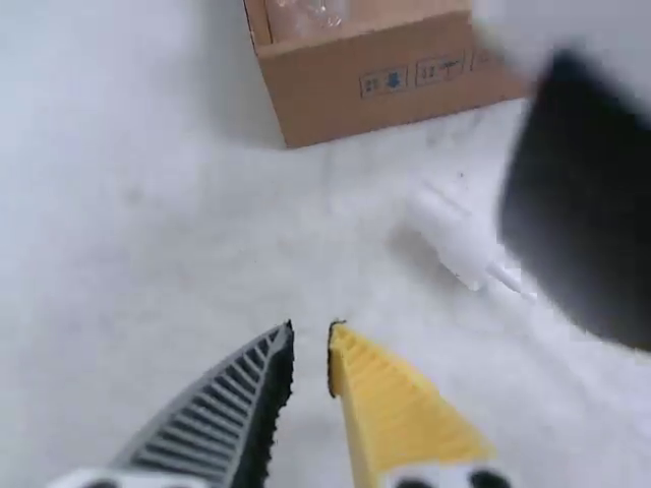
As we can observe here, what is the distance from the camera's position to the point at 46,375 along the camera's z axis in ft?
0.57

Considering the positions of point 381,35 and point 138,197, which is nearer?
point 381,35

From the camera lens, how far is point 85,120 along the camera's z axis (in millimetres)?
226

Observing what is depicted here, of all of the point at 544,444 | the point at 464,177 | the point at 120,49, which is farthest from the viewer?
the point at 120,49

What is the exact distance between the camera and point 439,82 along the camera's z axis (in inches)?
7.42

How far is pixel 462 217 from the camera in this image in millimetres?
182

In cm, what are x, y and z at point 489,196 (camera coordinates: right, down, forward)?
(6.6, -1.9, 18.5)

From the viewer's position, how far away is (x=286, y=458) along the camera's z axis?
15.4 cm

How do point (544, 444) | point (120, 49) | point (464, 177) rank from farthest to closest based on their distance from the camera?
point (120, 49) → point (464, 177) → point (544, 444)

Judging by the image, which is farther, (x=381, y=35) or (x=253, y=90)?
(x=253, y=90)

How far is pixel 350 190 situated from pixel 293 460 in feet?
0.34

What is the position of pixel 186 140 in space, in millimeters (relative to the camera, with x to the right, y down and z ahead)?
(-65, -48, 214)

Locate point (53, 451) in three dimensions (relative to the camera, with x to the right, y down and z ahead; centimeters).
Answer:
(-9.7, 7.3, 16.2)

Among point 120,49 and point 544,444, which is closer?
point 544,444

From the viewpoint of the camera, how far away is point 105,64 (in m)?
0.24

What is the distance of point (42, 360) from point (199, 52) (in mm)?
161

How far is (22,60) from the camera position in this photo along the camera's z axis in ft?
0.82

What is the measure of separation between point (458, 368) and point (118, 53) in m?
0.23

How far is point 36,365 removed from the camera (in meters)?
0.18

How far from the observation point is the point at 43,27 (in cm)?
25.8

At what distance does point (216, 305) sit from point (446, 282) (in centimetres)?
8.8

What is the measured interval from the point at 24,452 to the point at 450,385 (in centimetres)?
15.2
